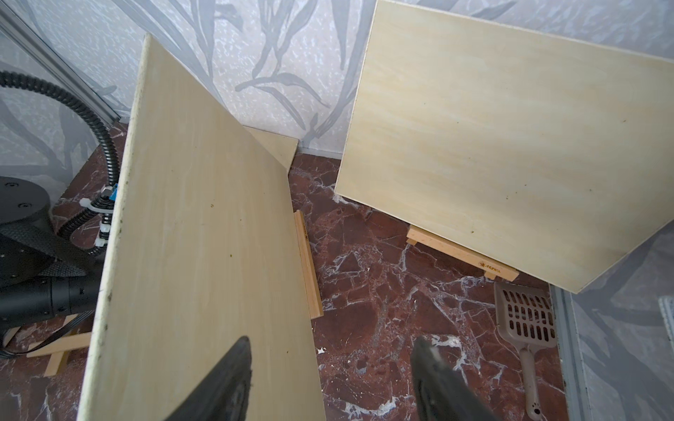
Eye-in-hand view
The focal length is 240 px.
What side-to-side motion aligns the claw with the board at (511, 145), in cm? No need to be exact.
26 cm to the right.

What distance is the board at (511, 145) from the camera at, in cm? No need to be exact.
34 cm.

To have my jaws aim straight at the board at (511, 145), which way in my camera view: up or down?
Up.

